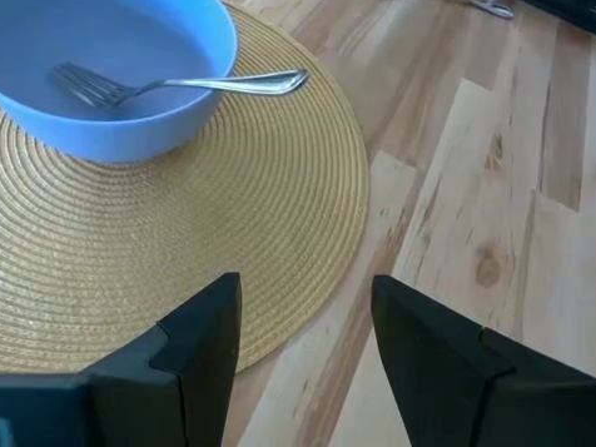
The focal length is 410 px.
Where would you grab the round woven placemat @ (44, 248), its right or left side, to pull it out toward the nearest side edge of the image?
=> left
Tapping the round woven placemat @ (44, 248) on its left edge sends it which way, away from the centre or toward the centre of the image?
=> toward the centre
